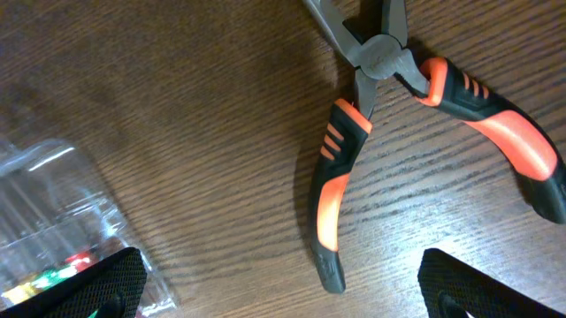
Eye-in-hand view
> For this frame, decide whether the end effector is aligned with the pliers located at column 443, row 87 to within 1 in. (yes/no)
no
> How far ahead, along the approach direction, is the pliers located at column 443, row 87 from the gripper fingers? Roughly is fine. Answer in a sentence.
Ignoring sideways offset, the pliers located at column 443, row 87 is ahead of the fingertips along the gripper's axis by 4 cm.
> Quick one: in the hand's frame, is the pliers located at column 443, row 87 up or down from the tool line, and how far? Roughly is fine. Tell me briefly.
The gripper should go 5 cm up.
